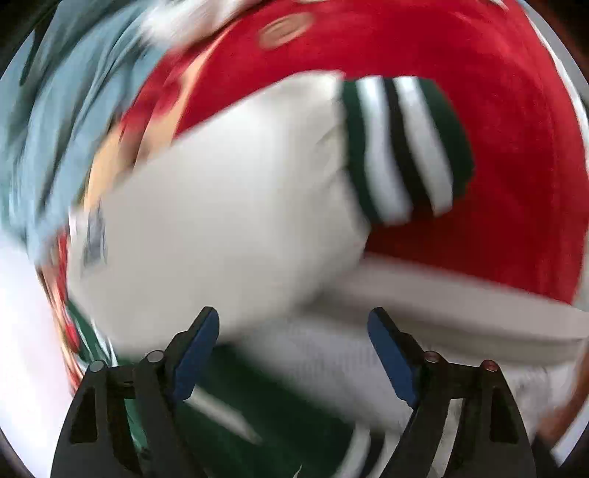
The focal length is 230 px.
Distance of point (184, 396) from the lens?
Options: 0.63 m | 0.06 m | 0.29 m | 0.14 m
0.06 m
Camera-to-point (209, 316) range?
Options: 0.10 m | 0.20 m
0.10 m
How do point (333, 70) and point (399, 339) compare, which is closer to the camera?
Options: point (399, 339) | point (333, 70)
point (399, 339)
